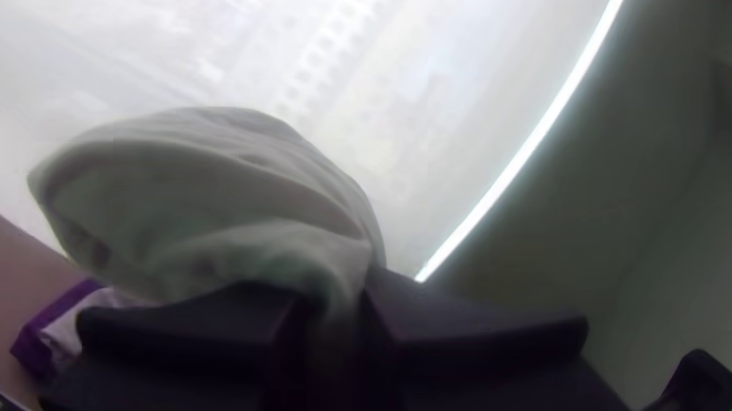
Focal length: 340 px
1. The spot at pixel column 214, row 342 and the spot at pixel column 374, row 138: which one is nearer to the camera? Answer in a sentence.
When the spot at pixel column 214, row 342 and the spot at pixel column 374, row 138 are compared by distance to the camera, the closer is the spot at pixel column 214, row 342.
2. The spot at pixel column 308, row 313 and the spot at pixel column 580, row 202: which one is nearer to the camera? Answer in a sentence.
When the spot at pixel column 308, row 313 and the spot at pixel column 580, row 202 are compared by distance to the camera, the closer is the spot at pixel column 308, row 313.
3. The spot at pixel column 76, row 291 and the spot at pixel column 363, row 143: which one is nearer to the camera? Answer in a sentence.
When the spot at pixel column 76, row 291 and the spot at pixel column 363, row 143 are compared by distance to the camera, the closer is the spot at pixel column 76, row 291.
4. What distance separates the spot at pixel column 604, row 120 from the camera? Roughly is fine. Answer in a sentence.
The camera is separated from the spot at pixel column 604, row 120 by 51 cm.
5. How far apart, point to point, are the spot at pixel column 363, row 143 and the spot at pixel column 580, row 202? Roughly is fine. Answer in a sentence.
The actual distance between the spot at pixel column 363, row 143 and the spot at pixel column 580, row 202 is close to 42 cm.
